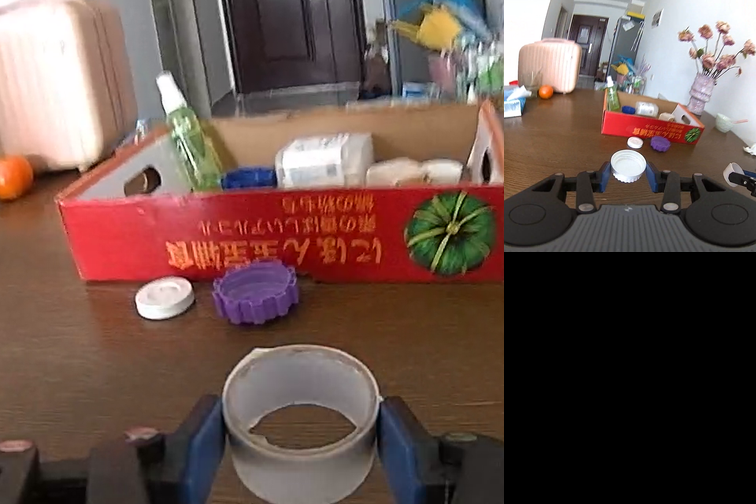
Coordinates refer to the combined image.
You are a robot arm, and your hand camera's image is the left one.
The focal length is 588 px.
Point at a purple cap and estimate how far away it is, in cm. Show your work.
Pixel: (255, 294)
Endpoints: (214, 304), (297, 283)
Apparent size = sqrt((297 - 214)^2 + (304 - 283)^2) = 86 px
True size: about 5.3 cm
Distance from the camera = focal length * true size / apparent size = 588 * 5.3 / 86 = 36.2 cm
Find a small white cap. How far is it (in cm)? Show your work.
Pixel: (165, 298)
Endpoints: (135, 307), (193, 291)
Apparent size = sqrt((193 - 135)^2 + (307 - 291)^2) = 60 px
True size: about 4.2 cm
Distance from the camera = focal length * true size / apparent size = 588 * 4.2 / 60 = 41.2 cm
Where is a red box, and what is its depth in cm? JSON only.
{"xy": [300, 239], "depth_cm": 39.1}
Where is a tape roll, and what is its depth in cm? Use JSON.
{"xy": [300, 424], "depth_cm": 27.7}
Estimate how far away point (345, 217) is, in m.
0.376
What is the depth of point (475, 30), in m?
2.290
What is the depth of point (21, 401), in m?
0.322
